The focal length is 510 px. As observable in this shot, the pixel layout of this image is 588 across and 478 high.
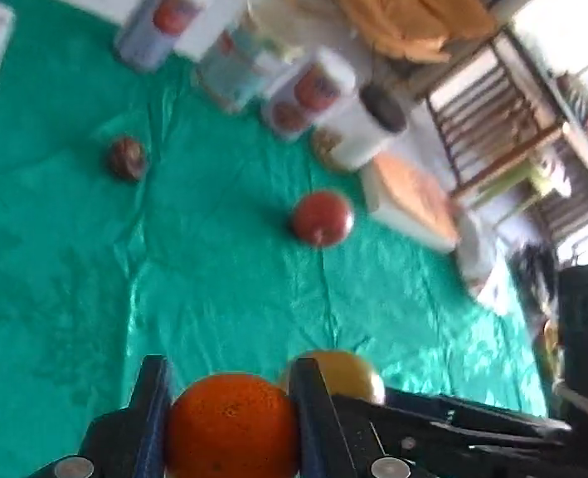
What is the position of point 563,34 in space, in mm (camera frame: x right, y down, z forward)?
(1652, -1203, 2602)

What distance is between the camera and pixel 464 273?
0.861 m

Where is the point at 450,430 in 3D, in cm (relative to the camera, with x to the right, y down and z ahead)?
(5.8, 6.8, 17.0)

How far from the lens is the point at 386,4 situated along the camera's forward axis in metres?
2.172

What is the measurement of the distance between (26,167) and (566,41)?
10.360ft

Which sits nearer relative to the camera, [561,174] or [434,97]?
[561,174]

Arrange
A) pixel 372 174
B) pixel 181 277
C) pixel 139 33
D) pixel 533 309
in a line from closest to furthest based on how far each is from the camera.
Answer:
pixel 181 277 → pixel 139 33 → pixel 372 174 → pixel 533 309

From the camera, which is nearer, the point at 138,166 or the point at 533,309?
the point at 138,166

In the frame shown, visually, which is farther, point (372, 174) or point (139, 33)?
point (372, 174)

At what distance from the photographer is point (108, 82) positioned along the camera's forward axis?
1.676 feet

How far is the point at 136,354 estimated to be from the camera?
389mm

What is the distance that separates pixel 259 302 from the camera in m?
0.511

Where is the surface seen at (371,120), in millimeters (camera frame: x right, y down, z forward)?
(107, -158, 677)

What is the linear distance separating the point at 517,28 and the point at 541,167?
0.855 m

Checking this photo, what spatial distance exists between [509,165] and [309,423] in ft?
8.000

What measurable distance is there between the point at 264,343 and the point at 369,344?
16.8 centimetres

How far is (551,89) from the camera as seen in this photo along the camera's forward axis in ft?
7.231

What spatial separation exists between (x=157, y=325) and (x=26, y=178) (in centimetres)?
16.8

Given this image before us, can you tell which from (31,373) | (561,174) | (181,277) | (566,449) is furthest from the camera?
(561,174)

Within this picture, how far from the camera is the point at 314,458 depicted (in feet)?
0.286

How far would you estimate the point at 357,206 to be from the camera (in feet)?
2.422

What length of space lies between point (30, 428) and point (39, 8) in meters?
0.451

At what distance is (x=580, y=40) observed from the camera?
2640mm
